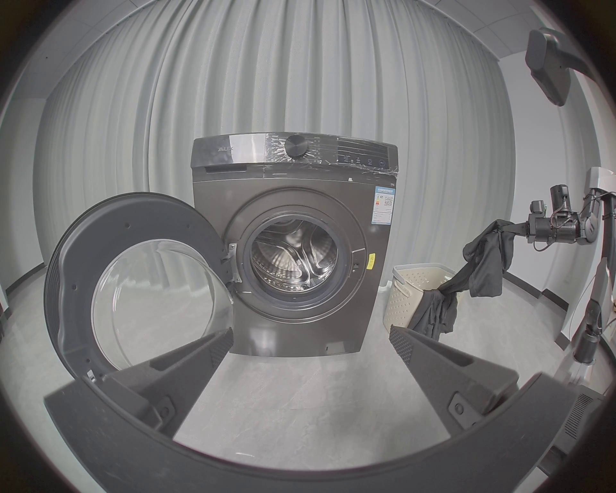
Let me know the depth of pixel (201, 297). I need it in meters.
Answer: 1.000
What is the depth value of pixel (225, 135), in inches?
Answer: 14.5
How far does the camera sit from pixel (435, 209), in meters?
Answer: 1.054
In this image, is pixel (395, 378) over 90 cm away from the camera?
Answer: No
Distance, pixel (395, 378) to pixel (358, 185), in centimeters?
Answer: 77.2
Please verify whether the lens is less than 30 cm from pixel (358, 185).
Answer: No
